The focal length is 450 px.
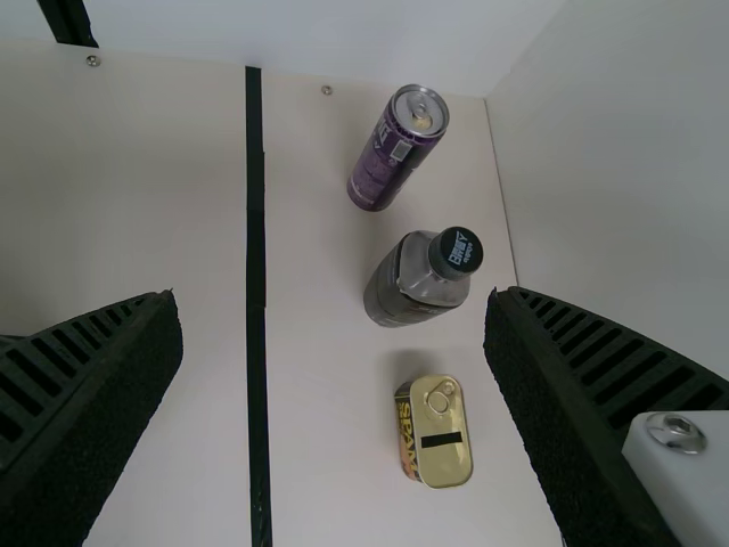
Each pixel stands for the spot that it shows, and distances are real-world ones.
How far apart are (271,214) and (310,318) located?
0.120 metres

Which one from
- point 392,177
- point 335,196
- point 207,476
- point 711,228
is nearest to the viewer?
point 711,228

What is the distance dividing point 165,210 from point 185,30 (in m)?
0.197

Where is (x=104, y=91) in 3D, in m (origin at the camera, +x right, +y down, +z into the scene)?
(-0.276, -0.192, 0.469)

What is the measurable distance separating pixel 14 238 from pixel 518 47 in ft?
1.889

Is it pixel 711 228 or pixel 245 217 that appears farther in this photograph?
pixel 245 217

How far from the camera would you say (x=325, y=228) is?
1.623 feet

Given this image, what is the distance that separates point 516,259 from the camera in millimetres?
555

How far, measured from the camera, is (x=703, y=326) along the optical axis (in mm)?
339

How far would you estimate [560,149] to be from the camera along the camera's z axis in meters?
0.482

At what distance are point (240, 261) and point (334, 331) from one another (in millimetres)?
119

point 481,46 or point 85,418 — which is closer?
point 85,418

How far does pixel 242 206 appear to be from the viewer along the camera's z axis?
1.558ft

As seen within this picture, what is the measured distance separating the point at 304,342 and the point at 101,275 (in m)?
0.201

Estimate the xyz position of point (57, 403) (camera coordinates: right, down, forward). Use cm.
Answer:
(-4.9, 2.1, 7.0)

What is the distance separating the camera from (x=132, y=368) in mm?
87

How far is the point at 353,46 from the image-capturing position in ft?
1.692

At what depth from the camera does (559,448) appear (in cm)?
7.3

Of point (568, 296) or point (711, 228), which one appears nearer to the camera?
point (711, 228)

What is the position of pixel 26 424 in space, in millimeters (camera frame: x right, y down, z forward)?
(-50, 22, 66)

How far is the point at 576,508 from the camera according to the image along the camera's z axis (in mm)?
67

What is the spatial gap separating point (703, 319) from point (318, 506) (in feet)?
1.177

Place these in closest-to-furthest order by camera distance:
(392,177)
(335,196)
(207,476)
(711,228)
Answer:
(711,228), (207,476), (392,177), (335,196)
